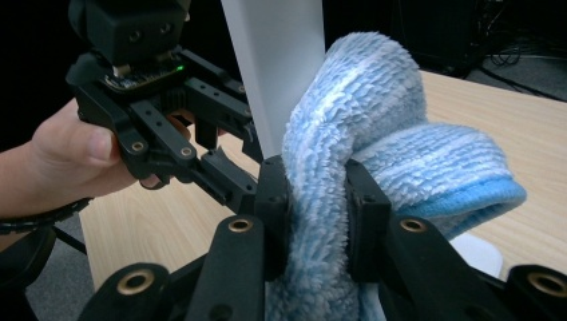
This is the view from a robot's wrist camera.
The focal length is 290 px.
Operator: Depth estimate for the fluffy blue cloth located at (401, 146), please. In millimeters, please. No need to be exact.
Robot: About 95 mm
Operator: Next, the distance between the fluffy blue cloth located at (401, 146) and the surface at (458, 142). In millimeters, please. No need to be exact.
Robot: About 17 mm
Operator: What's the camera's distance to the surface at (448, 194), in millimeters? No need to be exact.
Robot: About 87 mm
